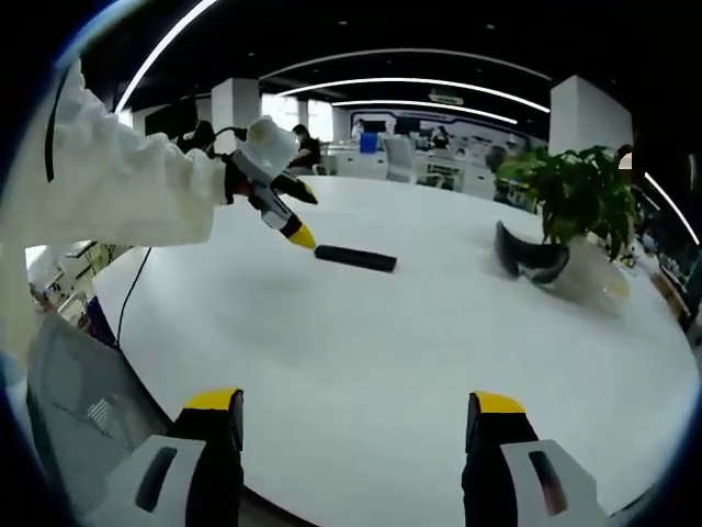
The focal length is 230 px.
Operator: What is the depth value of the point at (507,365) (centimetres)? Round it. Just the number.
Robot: 23
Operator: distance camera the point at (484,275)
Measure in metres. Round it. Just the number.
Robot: 0.39
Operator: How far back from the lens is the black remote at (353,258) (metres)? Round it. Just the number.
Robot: 0.41
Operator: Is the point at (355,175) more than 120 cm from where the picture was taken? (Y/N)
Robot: Y
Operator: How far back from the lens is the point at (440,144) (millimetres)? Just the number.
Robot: 3837
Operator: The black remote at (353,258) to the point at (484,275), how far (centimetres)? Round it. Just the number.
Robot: 25
